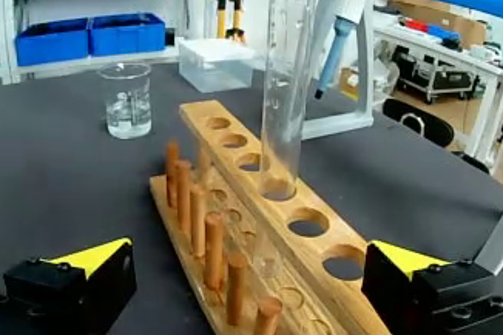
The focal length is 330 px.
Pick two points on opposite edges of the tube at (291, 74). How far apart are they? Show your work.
Actual size ≈ 1.9 cm
Edge pixels: (266, 73), (309, 75)
Apparent size = √((309 − 266)² + (75 − 73)²) = 43 px
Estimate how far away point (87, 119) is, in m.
0.428
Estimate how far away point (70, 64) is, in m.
1.527
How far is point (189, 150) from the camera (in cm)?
38.0
